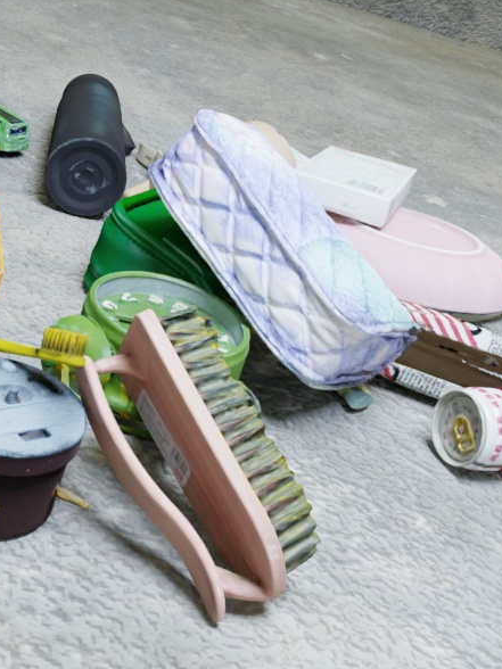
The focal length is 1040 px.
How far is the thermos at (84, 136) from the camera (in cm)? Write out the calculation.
Edges: (106, 78), (78, 216)
Real size across the line of sight ≈ 13.0 cm
Apparent size = √((106 − 78)² + (216 − 78)²) = 141 px
Distance from the camera = focal length × real size / apparent size = 1040 × 13.0 / 141 = 95.9 cm
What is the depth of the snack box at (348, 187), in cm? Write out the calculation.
Edges: (293, 154), (410, 188)
Real size across the line of sight ≈ 10.5 cm
Apparent size = √((410 − 293)² + (188 − 154)²) = 122 px
Distance from the camera = focal length × real size / apparent size = 1040 × 10.5 / 122 = 89.5 cm
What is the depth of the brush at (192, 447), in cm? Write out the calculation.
Edges: (130, 323), (282, 592)
Real size across the line of sight ≈ 15.0 cm
Apparent size = √((282 − 130)² + (592 − 323)²) = 309 px
Distance from the camera = focal length × real size / apparent size = 1040 × 15.0 / 309 = 50.5 cm
